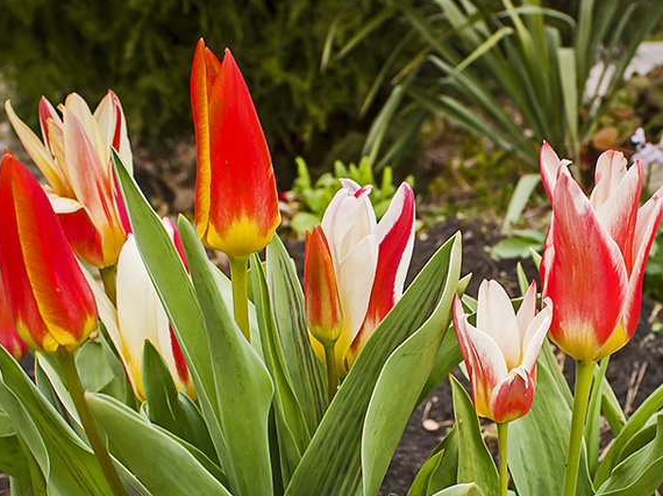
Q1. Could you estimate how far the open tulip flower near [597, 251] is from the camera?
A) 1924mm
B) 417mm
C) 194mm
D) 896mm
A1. B)

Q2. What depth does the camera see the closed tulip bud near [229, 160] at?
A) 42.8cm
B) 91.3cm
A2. A)

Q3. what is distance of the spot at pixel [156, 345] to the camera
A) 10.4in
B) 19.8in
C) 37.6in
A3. B)

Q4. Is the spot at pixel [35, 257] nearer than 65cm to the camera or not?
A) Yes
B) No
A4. A)

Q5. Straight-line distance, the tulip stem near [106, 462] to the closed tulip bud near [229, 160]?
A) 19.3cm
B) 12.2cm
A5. B)

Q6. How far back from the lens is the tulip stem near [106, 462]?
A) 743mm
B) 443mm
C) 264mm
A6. B)

